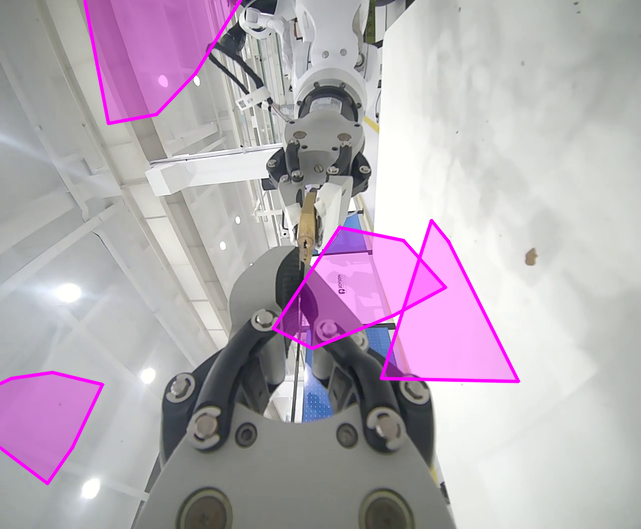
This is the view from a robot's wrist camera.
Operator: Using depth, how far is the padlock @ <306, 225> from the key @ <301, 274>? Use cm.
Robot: 5.1
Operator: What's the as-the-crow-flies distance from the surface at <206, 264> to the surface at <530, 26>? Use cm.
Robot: 512.0
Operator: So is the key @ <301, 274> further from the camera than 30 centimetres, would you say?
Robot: Nope
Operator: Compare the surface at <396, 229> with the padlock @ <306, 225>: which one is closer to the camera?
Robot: padlock @ <306, 225>
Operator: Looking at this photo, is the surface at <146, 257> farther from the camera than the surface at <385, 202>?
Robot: Yep
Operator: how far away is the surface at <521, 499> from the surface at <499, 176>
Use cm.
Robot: 27.5
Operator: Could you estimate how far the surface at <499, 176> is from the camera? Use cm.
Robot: 20.2
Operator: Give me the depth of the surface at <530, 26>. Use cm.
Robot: 14.3
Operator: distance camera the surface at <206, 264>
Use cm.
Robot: 480.4
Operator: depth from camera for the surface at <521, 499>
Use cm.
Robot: 17.1
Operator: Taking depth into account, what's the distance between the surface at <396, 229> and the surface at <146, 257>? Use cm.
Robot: 422.8
